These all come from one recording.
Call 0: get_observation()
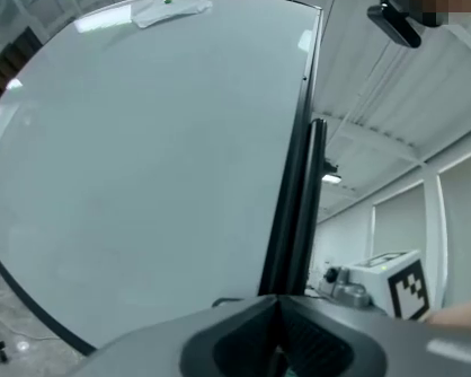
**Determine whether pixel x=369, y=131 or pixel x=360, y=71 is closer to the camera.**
pixel x=360, y=71

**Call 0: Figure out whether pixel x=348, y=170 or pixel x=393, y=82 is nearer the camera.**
pixel x=393, y=82

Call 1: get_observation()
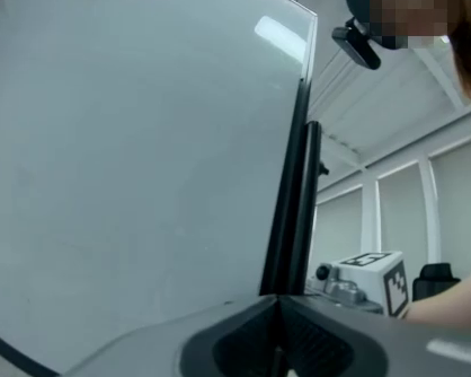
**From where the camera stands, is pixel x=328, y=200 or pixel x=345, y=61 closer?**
pixel x=345, y=61

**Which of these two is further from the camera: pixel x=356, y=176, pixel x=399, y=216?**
pixel x=356, y=176

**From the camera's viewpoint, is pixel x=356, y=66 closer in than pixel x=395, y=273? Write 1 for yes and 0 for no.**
0

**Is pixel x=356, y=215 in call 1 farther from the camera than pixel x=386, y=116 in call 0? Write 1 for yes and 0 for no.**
1

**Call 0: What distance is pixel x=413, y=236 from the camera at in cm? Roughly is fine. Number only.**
157

